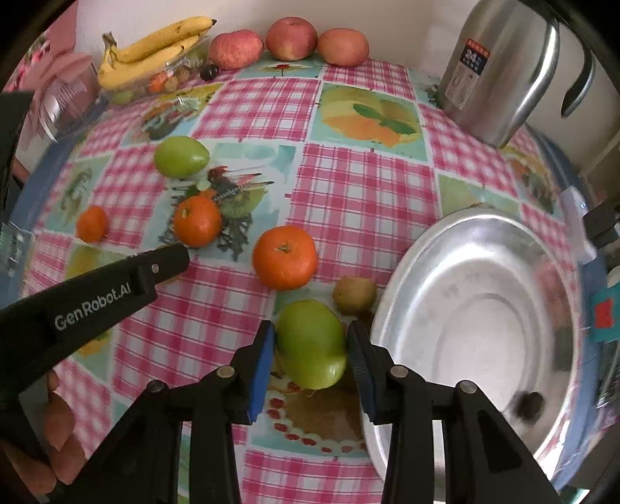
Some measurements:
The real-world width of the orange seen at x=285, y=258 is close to 0.037 metres.
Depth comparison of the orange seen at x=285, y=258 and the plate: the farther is the plate.
